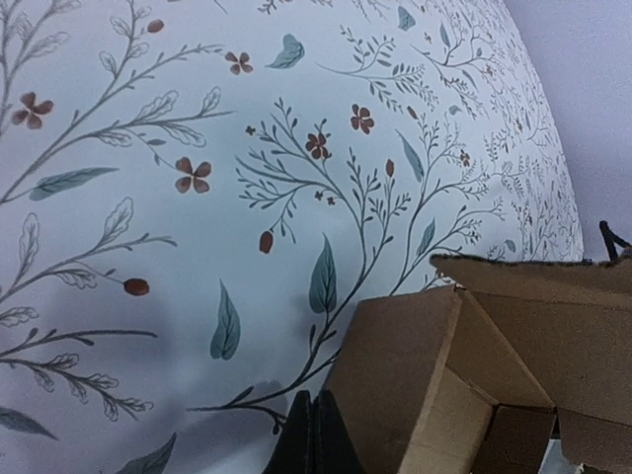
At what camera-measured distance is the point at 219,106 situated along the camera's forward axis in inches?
4.69

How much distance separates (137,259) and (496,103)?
340 mm

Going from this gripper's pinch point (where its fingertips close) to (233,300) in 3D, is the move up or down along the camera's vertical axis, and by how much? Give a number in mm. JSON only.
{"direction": "up", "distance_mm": 29}

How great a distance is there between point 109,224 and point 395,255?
0.419ft

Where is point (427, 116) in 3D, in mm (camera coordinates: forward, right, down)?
(202, 74, -75)

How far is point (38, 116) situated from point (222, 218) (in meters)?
0.07

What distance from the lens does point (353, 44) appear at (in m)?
0.17

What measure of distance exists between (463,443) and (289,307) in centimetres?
17.3

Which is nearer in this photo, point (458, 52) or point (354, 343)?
point (354, 343)

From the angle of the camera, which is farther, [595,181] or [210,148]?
[595,181]

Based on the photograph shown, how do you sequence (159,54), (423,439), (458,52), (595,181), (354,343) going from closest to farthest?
1. (159,54)
2. (354,343)
3. (423,439)
4. (458,52)
5. (595,181)

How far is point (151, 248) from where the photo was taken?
99mm

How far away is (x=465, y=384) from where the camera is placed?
0.19 meters

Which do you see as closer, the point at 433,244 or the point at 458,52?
the point at 433,244

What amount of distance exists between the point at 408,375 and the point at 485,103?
0.27 meters

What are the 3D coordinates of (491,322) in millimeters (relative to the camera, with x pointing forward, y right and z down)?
(112, 67, 34)

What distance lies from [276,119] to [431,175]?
105 mm

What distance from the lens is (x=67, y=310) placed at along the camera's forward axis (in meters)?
0.08

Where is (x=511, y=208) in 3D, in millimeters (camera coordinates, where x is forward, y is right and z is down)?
(267, 178, -21)

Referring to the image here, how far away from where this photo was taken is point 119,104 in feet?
0.32

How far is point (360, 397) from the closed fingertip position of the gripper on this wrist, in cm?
2.4

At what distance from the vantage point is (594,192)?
1.594ft

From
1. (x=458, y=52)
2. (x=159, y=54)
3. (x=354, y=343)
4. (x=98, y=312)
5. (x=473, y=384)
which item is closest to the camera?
(x=98, y=312)

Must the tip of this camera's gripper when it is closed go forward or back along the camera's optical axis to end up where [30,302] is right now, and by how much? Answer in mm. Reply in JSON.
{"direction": "back", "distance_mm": 19}

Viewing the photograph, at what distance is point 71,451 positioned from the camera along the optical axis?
71 mm

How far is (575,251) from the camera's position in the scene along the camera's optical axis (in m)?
0.44

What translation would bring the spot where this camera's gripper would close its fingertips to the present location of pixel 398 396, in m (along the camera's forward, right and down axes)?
(0.005, 0.027, 0.000)
